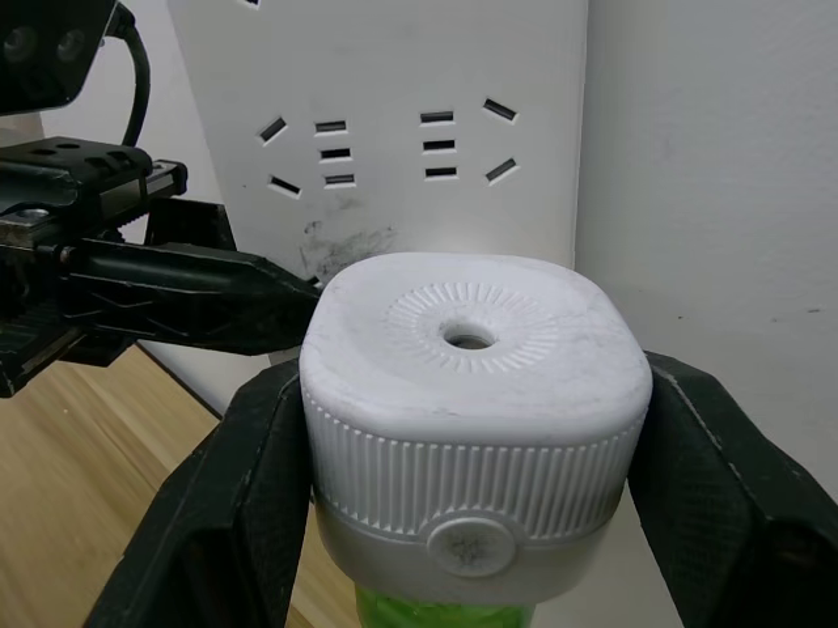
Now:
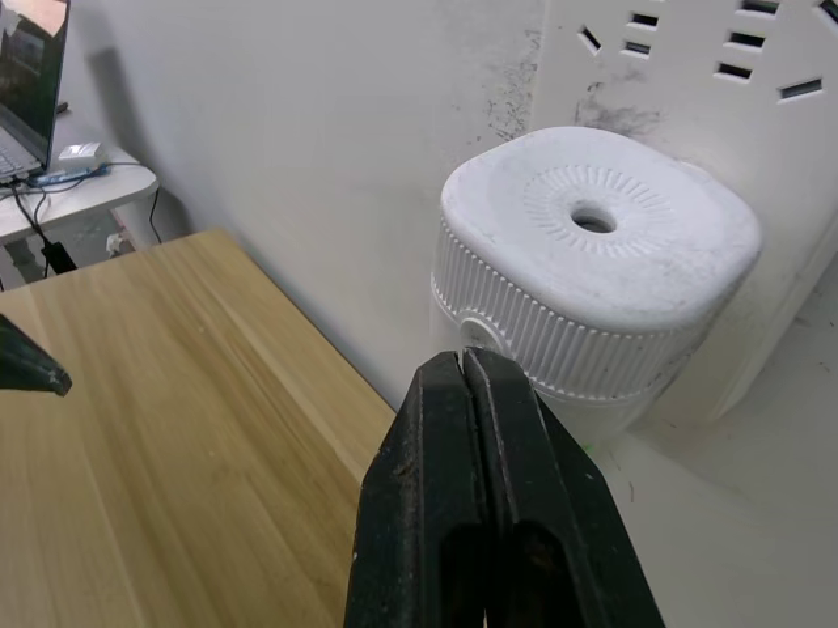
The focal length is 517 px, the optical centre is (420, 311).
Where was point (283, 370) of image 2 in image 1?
[154, 442]
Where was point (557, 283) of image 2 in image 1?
moved
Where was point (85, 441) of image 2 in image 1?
out of view
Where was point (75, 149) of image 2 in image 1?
out of view
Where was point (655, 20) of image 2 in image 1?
[347, 151]
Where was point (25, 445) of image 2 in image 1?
out of view
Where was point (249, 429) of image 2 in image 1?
[118, 507]
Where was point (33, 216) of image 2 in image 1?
out of view
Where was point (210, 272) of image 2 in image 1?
hidden
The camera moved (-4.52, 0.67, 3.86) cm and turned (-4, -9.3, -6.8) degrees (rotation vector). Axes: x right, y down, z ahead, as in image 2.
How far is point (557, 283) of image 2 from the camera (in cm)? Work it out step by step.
Same point in image 1: it moved, so can't triangulate
Estimated depth ≈ 9.1 cm
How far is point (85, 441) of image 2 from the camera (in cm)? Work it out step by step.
Same point in image 1: out of view, so can't triangulate
Estimated depth ≈ 34.8 cm
